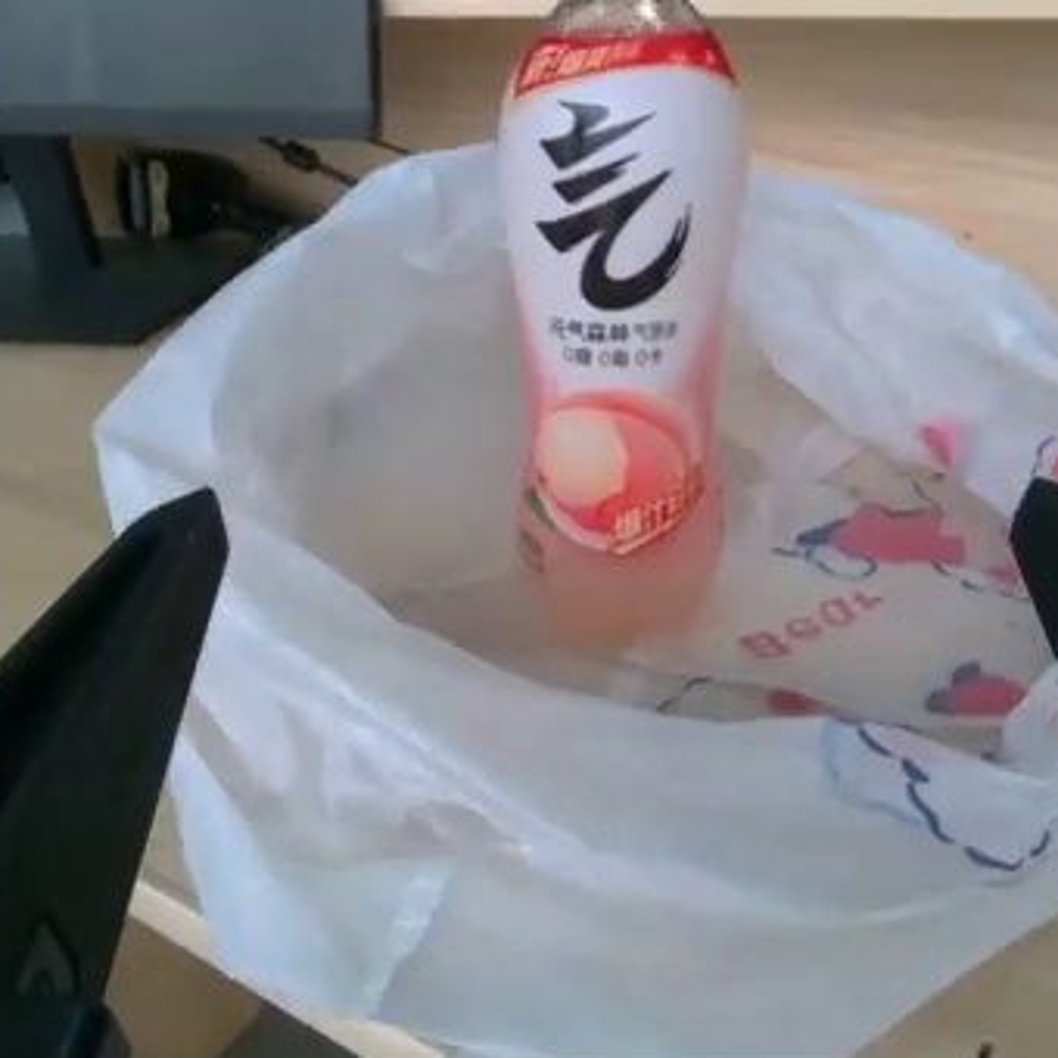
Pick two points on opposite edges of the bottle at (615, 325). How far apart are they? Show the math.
True span ≈ 5.6 cm
Endpoints: (521, 325), (723, 325)
Span in pixels = 723 - 521 = 202 px
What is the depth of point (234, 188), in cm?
75.2
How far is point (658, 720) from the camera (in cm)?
25.4
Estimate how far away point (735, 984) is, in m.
0.199
